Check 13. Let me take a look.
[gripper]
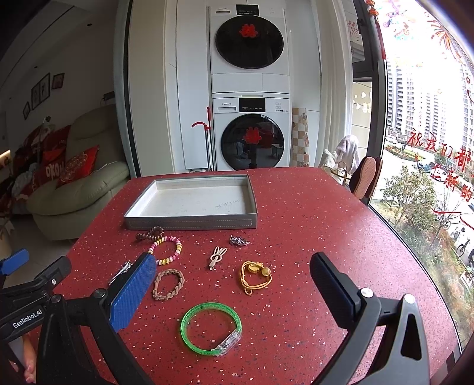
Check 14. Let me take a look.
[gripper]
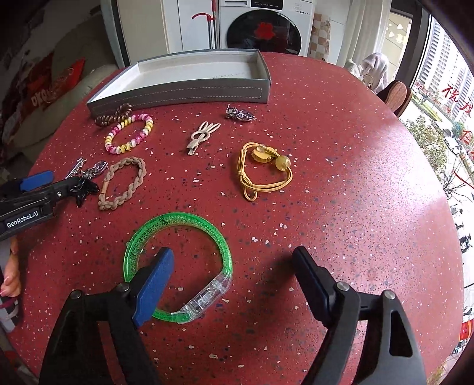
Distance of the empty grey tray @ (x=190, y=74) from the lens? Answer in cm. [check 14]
27.9

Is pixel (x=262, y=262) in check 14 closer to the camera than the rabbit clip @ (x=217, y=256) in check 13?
Yep

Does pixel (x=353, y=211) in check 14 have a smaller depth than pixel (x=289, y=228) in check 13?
Yep

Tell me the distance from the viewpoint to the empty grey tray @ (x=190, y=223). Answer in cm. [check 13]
35.9

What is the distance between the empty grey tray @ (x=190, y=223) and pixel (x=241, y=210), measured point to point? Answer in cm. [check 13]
12.6

